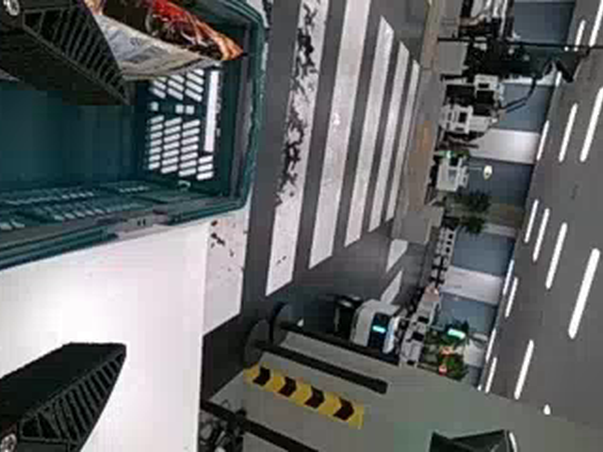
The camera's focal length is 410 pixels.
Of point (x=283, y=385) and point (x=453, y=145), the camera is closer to point (x=283, y=385).
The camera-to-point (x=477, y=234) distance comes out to 14.22 metres.
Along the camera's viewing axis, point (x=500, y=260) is 14.00 metres out.
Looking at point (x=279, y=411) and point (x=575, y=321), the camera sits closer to point (x=279, y=411).
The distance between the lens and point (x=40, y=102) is 0.38 metres.
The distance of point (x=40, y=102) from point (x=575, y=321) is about 6.69 metres.
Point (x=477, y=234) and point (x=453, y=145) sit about 5.81 metres from each other.
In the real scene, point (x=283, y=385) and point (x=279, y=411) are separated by 0.17 metres, point to point.
